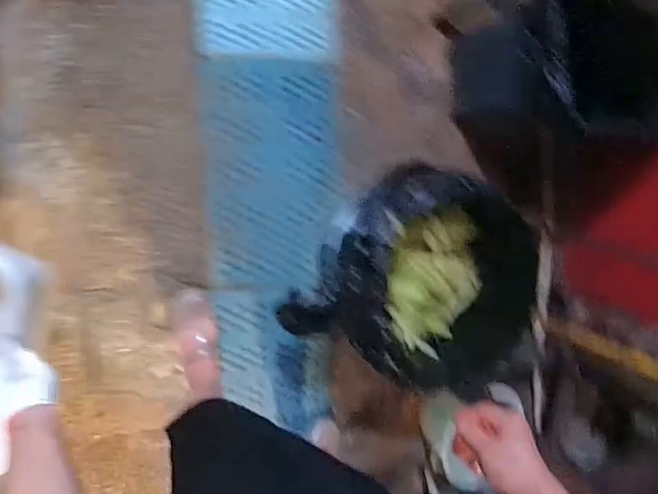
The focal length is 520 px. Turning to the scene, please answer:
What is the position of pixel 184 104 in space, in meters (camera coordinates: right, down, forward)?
(-0.275, -0.288, 0.975)

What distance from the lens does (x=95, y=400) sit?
3.179 ft

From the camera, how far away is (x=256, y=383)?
1087mm

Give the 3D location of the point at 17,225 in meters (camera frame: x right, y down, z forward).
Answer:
(-0.606, -0.055, 0.883)

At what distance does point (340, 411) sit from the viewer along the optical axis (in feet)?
3.82

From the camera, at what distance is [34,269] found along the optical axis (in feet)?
1.69

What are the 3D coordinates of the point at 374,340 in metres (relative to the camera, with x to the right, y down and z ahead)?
(0.070, 0.138, 0.769)

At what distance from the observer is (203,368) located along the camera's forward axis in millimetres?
975

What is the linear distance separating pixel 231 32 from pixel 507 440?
2.945ft

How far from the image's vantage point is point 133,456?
1.01 meters

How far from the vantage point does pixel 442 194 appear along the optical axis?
2.623ft

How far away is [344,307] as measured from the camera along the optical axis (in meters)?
0.79

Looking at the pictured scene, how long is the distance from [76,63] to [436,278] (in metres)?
0.80

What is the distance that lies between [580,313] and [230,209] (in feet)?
2.83

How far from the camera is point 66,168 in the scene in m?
0.90
